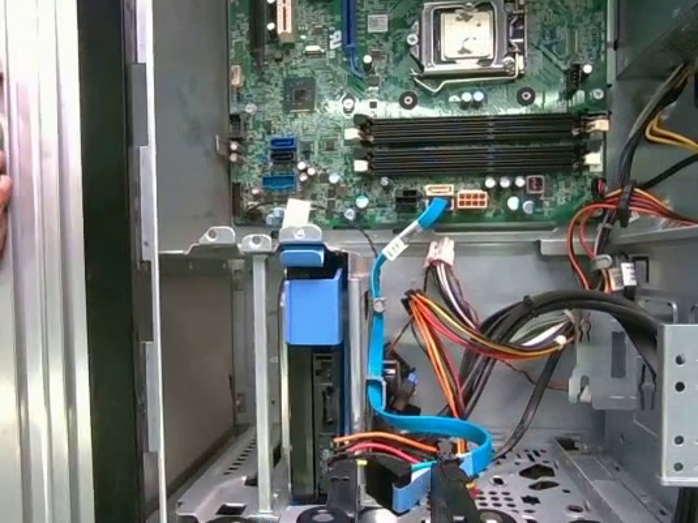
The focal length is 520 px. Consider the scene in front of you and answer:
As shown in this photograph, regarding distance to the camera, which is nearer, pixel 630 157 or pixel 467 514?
pixel 467 514

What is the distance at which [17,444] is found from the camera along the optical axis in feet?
1.293

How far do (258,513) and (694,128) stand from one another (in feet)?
1.146

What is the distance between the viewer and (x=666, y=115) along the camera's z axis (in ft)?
1.090

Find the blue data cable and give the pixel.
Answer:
(376, 338)

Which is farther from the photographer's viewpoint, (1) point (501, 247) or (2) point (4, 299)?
(2) point (4, 299)

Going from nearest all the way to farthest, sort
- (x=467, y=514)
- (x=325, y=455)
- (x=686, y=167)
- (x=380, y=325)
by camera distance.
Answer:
(x=467, y=514), (x=325, y=455), (x=380, y=325), (x=686, y=167)

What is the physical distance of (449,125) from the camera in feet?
1.111

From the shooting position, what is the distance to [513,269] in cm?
34.7

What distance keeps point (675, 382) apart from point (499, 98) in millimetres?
217

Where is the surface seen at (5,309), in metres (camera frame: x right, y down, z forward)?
(-0.265, 0.037, 0.396)

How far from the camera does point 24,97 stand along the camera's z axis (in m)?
0.398

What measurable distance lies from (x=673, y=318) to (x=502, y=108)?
16.9 centimetres

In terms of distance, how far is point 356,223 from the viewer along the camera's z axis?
35.1cm

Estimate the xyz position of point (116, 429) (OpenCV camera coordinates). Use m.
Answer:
(-0.091, 0.066, 0.200)

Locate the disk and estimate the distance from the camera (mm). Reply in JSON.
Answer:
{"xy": [313, 346], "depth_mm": 212}

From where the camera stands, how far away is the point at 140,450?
201 millimetres

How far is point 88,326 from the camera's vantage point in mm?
201

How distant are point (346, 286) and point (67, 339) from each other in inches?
10.97
